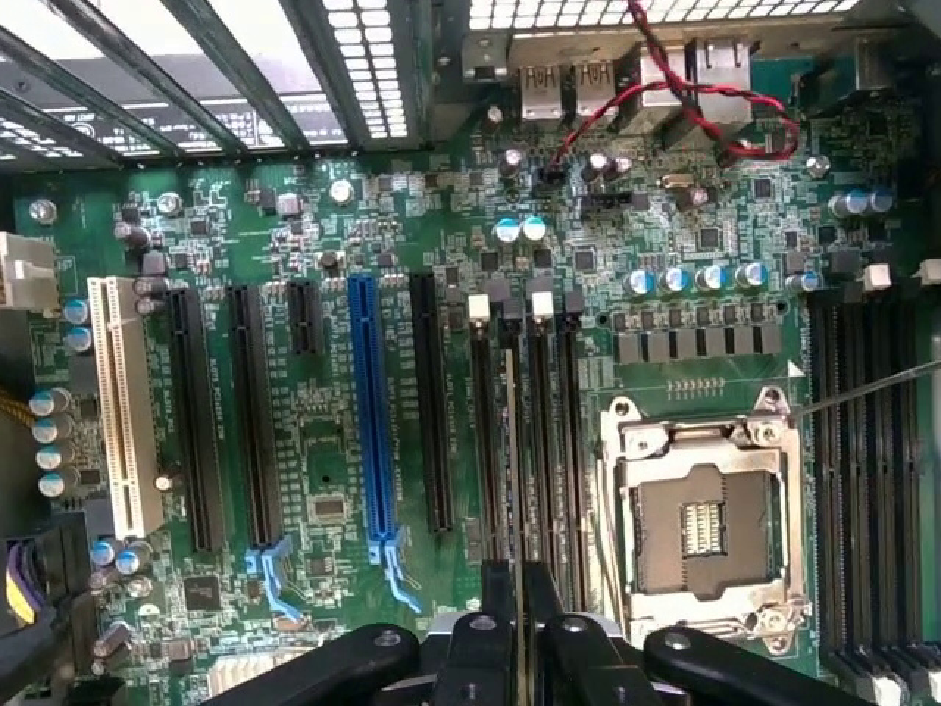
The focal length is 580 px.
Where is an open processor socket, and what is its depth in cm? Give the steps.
Position in the image: (713, 515)
Edges: (618, 529), (801, 519)
Size in pixels = sqrt((801 - 618)^2 + (529 - 519)^2) = 183 px
Physical size ≈ 7.0 cm
Distance from the camera = focal length * physical size / size in pixels = 580 * 7.0 / 183 = 22.2 cm
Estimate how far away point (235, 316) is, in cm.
19.2
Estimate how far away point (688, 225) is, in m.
0.21
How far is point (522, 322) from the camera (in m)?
0.20
